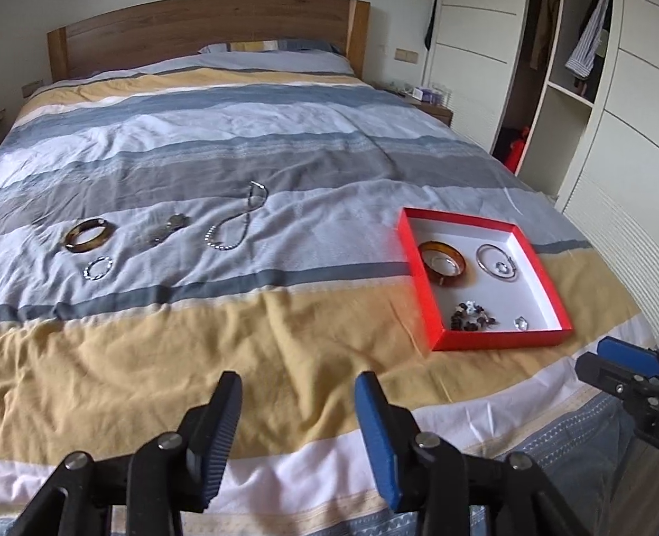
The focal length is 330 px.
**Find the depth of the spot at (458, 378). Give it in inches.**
11.4 in.

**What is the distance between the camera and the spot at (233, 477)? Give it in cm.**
Around 19.4 cm.

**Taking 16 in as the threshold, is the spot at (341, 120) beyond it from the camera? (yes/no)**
Yes

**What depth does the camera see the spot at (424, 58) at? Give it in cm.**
Around 182.8 cm.

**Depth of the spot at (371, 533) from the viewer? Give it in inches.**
Approximately 7.0 in.

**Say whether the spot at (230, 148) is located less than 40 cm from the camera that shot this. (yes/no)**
No

